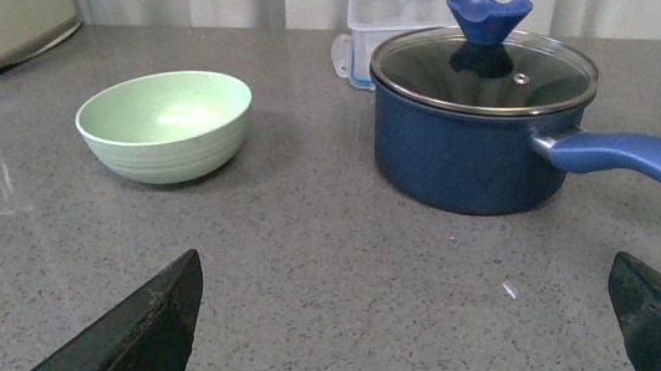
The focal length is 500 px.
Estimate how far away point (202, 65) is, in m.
0.626
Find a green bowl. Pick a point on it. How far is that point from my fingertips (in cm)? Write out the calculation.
Where the fingertips would meet: at (394, 264), depth ≈ 10.0 cm
Green bowl: at (162, 128), depth ≈ 44.6 cm
Forward = object depth − fingertip depth = 44.6 − 10.0 = 34.6 cm
Right of the fingertips ≈ -18.2 cm
Down from the fingertips ≈ -4.4 cm
Distance = √(forward² + right² + down²) = √(34.6² + (-18.2)² + (-4.4)²) = 39.3 cm
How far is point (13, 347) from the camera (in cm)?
26.4
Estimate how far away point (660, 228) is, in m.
0.349
